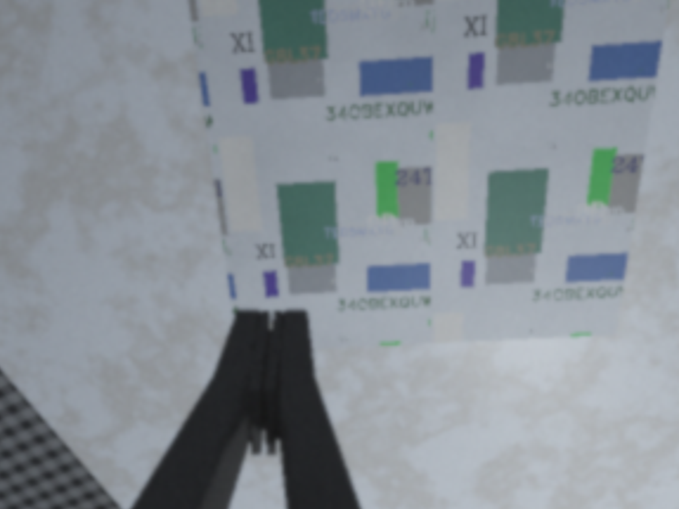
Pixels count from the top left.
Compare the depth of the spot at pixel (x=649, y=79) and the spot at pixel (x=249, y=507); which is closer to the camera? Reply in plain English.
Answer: The spot at pixel (x=649, y=79), by the look of it.
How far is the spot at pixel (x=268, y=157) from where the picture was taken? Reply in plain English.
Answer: Close to 296 mm.
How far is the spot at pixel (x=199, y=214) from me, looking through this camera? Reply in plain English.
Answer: 308 mm.
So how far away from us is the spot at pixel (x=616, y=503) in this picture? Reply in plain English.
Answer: 399 mm from the camera.
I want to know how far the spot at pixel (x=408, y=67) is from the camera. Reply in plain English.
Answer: It's 279 mm away.
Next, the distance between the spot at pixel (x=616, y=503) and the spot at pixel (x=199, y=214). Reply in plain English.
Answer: Straight line: 318 mm.
